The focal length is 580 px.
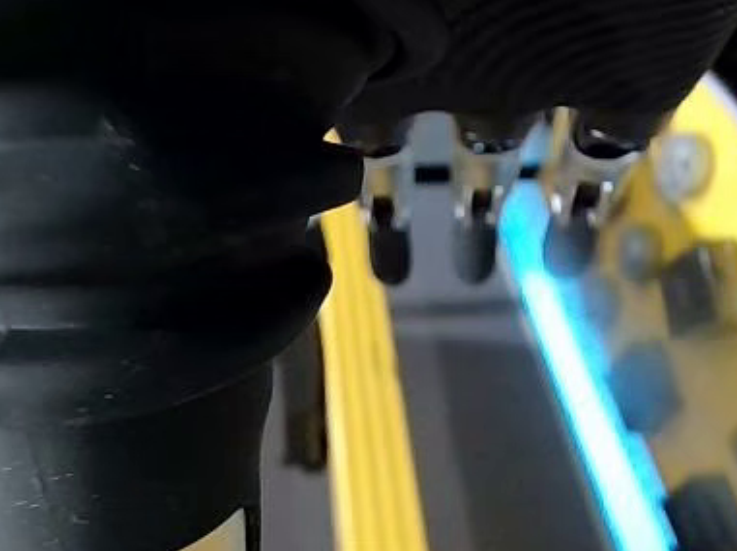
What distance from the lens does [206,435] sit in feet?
0.248

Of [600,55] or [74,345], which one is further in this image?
[600,55]

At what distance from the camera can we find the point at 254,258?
0.225 ft

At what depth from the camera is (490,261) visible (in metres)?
0.202

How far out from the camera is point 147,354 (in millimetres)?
63

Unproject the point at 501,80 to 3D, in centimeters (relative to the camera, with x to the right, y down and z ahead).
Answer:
(2.1, -3.0, 9.4)

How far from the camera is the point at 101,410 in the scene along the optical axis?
0.063 meters

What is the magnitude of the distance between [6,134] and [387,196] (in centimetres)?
12.2

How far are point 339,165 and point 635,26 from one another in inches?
1.86

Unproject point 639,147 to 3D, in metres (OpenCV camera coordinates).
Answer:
(0.059, -0.027, 0.128)

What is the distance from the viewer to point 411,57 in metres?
0.073

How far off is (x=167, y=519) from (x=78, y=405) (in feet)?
0.082

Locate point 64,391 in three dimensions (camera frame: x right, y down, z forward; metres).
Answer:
(-0.031, 0.012, 0.061)

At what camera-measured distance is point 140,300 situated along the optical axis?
62 mm

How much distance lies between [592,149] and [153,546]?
0.117 meters

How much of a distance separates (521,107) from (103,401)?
0.077m

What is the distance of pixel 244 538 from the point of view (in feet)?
0.298

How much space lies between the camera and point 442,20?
0.071 metres

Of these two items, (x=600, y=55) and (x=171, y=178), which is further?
(x=600, y=55)
